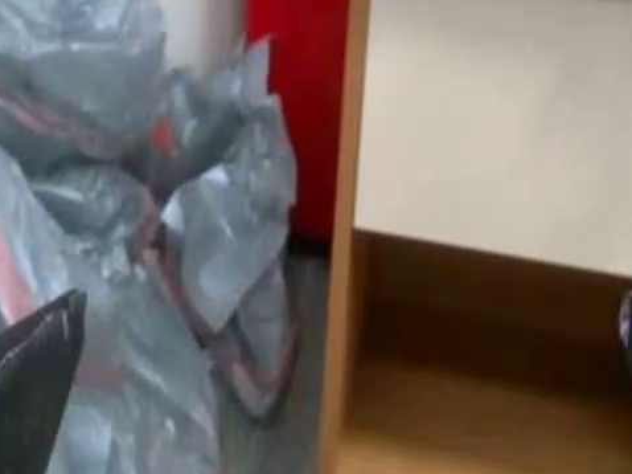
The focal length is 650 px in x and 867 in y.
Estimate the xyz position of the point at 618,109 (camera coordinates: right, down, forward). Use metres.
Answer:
(0.180, -0.057, 0.397)

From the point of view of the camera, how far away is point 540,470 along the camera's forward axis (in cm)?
61.6

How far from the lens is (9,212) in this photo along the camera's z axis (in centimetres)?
52.2

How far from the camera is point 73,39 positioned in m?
0.742

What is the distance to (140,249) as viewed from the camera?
797 mm

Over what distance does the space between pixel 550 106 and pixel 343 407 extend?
0.884 feet

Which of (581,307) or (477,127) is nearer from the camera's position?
(477,127)

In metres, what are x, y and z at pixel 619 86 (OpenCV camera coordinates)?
(0.179, -0.066, 0.392)

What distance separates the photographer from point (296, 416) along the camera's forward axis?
750 millimetres

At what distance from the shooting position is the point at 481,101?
0.408 meters

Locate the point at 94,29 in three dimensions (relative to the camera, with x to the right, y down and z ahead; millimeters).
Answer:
(-271, -189, 795)

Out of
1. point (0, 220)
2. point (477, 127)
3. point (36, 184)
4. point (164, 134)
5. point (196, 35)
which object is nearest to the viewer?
point (477, 127)

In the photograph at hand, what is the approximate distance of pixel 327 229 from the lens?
95.9 centimetres

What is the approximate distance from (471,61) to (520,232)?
95 mm

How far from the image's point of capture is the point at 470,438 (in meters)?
0.640

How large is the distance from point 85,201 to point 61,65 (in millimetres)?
120

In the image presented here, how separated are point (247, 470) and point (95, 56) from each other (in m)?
0.381

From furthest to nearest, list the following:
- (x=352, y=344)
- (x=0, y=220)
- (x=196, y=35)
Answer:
(x=196, y=35) → (x=352, y=344) → (x=0, y=220)

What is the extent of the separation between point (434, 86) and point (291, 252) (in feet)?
1.842

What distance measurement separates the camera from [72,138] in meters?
0.741

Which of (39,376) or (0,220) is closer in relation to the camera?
(39,376)

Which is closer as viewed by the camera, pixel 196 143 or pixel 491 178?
pixel 491 178

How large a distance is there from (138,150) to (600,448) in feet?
1.994
